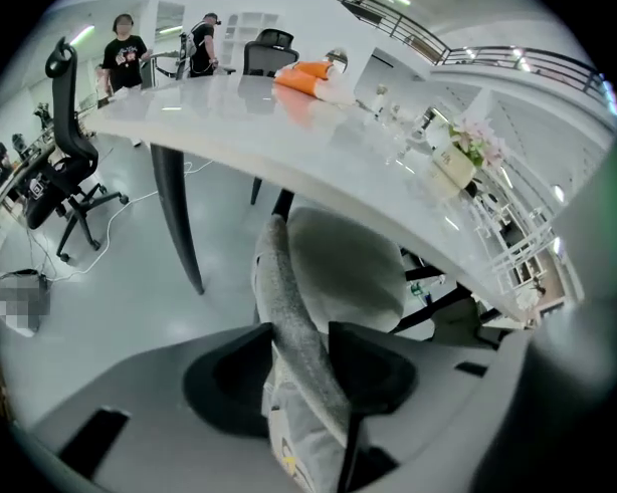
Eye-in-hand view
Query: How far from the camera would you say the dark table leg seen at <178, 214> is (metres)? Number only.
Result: 0.212
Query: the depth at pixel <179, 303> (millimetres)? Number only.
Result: 536
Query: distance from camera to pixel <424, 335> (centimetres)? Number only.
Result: 87.5
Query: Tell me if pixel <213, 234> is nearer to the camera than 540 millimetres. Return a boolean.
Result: false
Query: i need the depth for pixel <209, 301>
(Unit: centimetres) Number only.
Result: 59.7
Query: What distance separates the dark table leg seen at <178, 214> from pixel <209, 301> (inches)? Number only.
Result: 21.5
